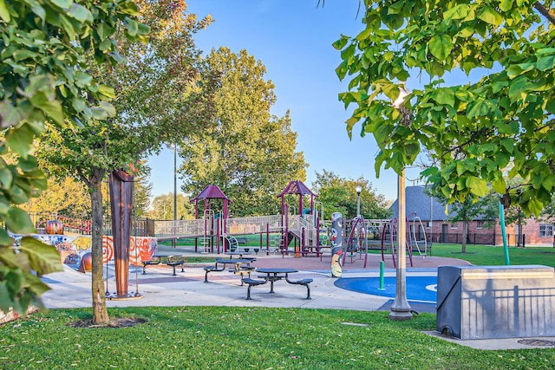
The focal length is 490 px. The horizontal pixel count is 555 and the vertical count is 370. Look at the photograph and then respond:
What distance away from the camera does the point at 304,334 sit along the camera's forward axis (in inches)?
312

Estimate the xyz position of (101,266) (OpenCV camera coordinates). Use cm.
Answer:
(-327, 152, 920)

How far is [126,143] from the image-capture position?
9.55 metres

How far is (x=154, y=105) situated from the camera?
10289 millimetres

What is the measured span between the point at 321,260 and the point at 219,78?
1753 centimetres

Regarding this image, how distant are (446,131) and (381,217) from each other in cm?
4755

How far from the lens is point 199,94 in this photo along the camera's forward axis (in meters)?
11.2

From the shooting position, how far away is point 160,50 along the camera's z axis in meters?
10.9

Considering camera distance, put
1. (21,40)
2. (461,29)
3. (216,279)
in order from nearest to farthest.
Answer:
1. (21,40)
2. (461,29)
3. (216,279)

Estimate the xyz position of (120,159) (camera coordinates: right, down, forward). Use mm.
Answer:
(-3004, -480, 9430)

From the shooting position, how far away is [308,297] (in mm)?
12773

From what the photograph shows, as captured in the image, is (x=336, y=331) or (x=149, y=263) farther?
(x=149, y=263)

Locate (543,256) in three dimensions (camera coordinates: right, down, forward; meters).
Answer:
(17.25, 4.62, 32.06)

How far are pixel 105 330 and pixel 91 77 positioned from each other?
6.96m

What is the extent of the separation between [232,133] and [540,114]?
42.7m

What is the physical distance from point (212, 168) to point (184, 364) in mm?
37711

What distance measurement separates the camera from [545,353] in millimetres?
6969

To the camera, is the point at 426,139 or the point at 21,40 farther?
the point at 426,139

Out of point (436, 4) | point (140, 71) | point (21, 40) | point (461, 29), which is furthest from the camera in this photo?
point (140, 71)

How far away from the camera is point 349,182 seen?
61156 mm

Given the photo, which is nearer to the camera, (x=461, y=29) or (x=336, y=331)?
(x=461, y=29)

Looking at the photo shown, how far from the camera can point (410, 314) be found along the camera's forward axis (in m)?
9.65

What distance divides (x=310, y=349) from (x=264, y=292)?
24.0 ft
